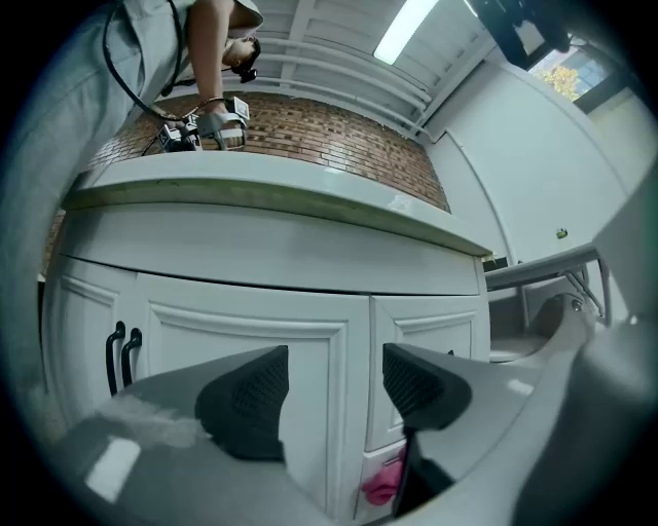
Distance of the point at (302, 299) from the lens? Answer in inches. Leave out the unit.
6.2
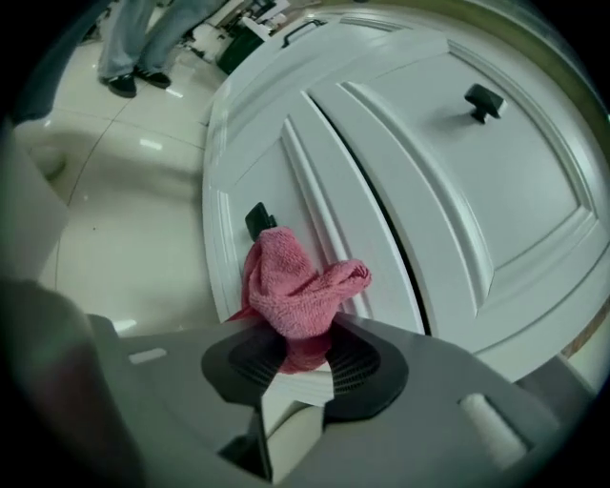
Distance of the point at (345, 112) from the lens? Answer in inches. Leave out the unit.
3.8
